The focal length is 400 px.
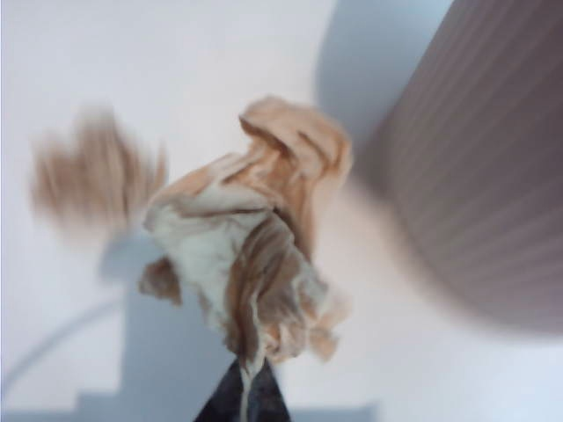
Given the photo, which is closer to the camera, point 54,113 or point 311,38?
point 54,113

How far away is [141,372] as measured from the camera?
0.686ft

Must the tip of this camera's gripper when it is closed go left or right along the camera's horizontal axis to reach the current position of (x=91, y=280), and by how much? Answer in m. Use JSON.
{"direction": "left", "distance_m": 0.098}

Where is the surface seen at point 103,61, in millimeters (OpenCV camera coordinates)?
(-121, -98, 265)

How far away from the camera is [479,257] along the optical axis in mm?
183

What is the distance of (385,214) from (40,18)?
264 millimetres

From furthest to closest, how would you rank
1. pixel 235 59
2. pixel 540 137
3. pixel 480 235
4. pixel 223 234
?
1. pixel 235 59
2. pixel 480 235
3. pixel 540 137
4. pixel 223 234

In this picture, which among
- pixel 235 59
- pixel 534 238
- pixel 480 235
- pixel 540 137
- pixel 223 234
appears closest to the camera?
pixel 223 234

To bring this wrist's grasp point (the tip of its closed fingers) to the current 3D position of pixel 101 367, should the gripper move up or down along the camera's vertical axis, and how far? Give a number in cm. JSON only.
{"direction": "down", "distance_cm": 4.4}

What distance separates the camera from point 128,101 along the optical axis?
25.9 cm

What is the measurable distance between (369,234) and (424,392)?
0.10m

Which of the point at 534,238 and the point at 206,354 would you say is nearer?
the point at 534,238

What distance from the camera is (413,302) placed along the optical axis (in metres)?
0.24

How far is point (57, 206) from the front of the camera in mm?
230

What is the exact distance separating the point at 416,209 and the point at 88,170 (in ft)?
0.62

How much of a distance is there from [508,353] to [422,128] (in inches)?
6.01

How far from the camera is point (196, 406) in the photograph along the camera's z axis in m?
0.21

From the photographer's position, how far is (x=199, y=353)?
21.6 cm

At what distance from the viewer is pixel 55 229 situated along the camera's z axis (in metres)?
0.23

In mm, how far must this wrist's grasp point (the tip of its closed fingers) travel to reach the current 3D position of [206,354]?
133

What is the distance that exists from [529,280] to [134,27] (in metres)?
0.28

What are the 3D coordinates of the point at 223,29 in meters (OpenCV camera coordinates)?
(-0.045, -0.130, 0.289)

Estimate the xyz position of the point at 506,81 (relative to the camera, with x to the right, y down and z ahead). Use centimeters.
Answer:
(7.3, -4.3, 13.3)

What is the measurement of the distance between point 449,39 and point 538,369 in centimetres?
20.3

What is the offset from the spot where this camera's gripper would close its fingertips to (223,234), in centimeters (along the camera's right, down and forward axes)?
(-0.7, -3.1, 0.1)

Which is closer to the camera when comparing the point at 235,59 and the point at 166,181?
the point at 166,181

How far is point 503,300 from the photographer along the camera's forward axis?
0.636 feet
